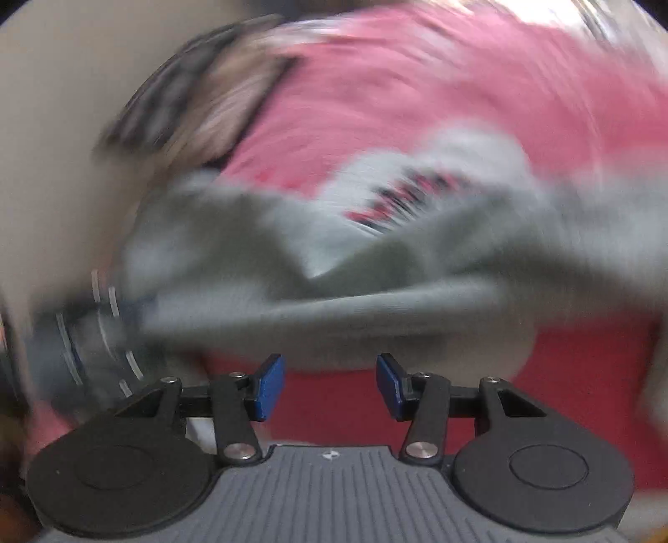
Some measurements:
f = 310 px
Guess how far the spot at x=530, y=76 is from the lens.
A: 49.7 centimetres B: 22.7 centimetres

B

depth from camera for the spot at x=221, y=44
A: 22.5 centimetres B: 15.4 centimetres C: 10.6 centimetres D: 32.7 centimetres

D

What's the depth to the spot at x=246, y=480?
A: 5.1 centimetres B: 10.5 centimetres

A

